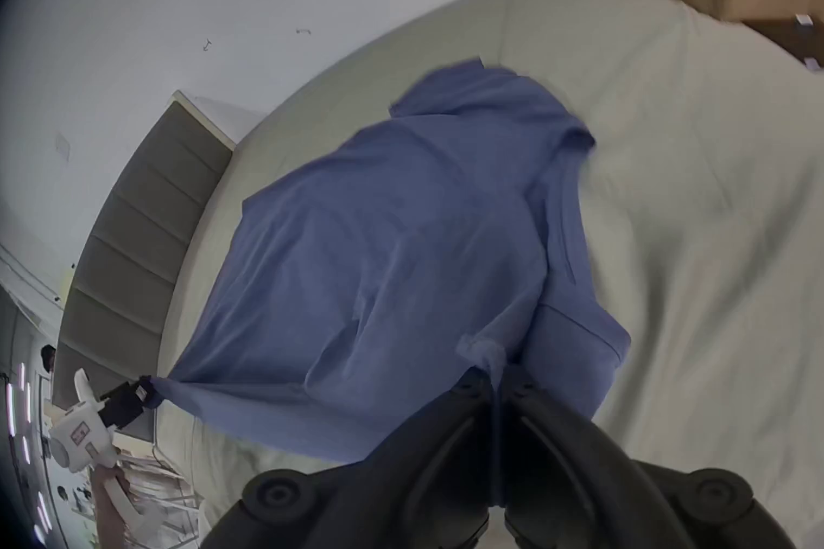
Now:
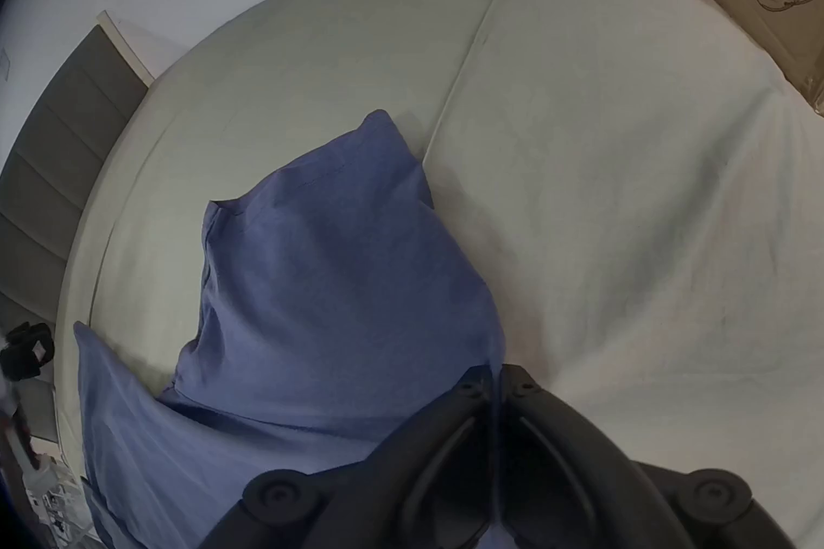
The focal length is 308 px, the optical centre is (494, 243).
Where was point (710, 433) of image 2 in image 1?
[647, 140]
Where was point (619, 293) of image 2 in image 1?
[582, 105]
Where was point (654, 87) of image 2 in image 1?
[592, 39]
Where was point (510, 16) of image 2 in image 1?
[513, 32]
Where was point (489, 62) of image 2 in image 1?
[508, 54]
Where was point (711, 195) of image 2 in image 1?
[624, 68]
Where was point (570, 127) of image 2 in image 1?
[551, 66]
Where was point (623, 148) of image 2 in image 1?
[577, 65]
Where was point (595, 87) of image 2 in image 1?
[561, 49]
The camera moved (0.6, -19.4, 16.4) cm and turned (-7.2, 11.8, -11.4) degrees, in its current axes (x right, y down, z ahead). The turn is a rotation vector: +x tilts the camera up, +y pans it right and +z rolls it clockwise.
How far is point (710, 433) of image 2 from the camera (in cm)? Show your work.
Same point in image 1: (647, 140)
Lens distortion: too large to triangulate
Estimated depth ≈ 10.4 cm
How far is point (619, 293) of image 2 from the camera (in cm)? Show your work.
Same point in image 1: (582, 105)
Lens distortion: too large to triangulate
Estimated depth ≈ 13.5 cm
